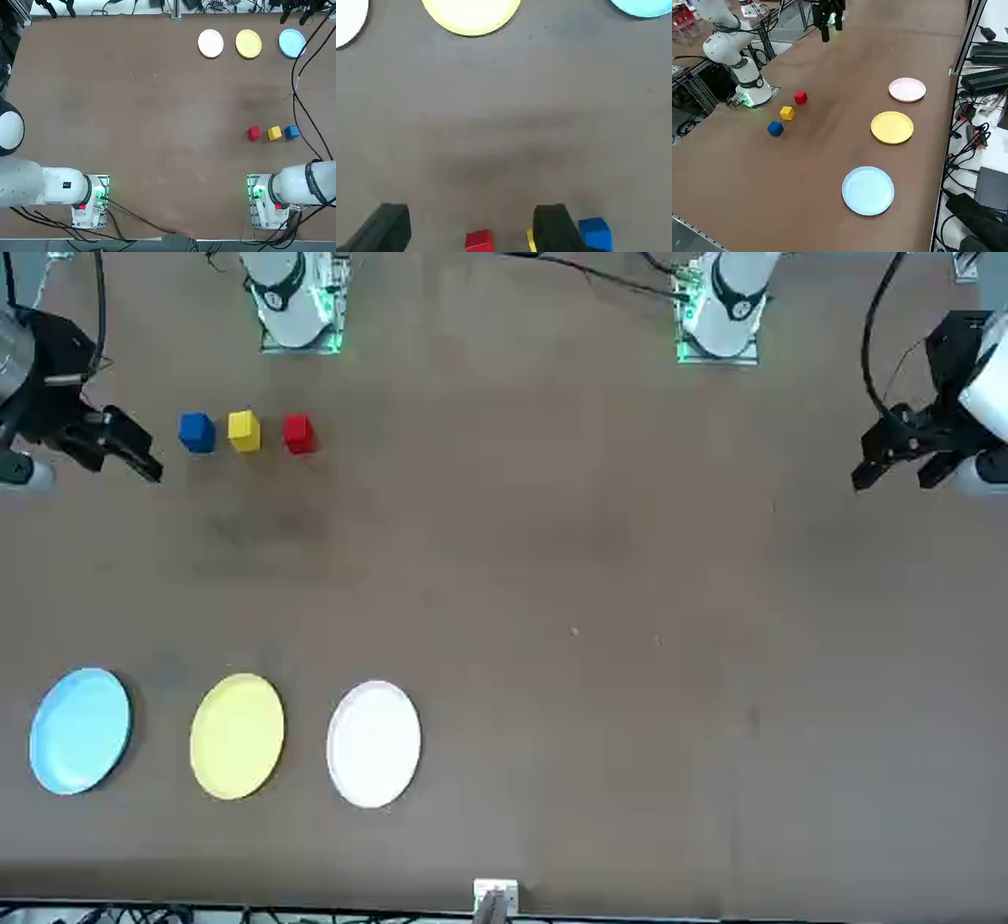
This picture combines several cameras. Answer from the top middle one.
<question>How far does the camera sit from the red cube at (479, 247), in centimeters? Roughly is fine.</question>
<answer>56cm.</answer>
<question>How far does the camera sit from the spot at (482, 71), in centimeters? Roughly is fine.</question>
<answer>54cm.</answer>
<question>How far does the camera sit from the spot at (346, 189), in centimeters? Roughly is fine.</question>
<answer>58cm.</answer>
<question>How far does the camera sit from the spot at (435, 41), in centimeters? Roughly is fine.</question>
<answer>53cm.</answer>
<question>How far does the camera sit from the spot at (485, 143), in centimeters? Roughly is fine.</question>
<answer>57cm.</answer>
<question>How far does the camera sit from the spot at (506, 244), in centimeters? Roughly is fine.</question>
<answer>62cm.</answer>
